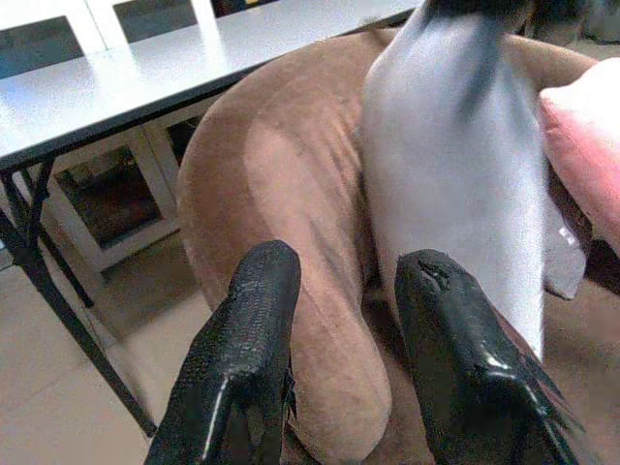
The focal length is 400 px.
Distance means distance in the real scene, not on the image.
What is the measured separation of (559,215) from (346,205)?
0.301 meters

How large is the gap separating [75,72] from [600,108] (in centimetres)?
97.0

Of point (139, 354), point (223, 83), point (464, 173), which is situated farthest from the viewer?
point (139, 354)

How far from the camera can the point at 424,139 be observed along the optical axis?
348 millimetres

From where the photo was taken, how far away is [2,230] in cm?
55.8

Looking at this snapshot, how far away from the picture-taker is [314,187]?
20.92 inches

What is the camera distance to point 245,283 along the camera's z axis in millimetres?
75

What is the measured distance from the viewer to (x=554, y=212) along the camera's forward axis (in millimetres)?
559

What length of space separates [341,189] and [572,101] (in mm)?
308

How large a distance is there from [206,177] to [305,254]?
0.147 meters

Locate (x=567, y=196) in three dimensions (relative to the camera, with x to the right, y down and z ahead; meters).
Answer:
(0.355, -0.050, 0.554)

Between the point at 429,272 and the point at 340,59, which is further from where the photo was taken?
the point at 340,59

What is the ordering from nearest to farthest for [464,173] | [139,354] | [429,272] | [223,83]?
[429,272] < [464,173] < [223,83] < [139,354]

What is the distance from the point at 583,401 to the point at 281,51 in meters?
0.691

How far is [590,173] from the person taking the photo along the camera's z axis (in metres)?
0.498

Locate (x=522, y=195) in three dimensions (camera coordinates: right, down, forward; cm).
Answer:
(17.6, -3.1, 33.5)

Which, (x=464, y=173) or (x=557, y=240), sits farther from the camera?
(x=557, y=240)

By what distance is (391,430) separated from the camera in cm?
48.3

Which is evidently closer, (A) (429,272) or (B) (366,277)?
(A) (429,272)

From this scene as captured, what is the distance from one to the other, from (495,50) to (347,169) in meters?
0.306

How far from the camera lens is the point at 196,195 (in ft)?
1.466

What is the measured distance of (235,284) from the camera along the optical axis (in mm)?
77

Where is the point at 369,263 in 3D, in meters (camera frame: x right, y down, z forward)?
(0.086, 0.049, 0.615)
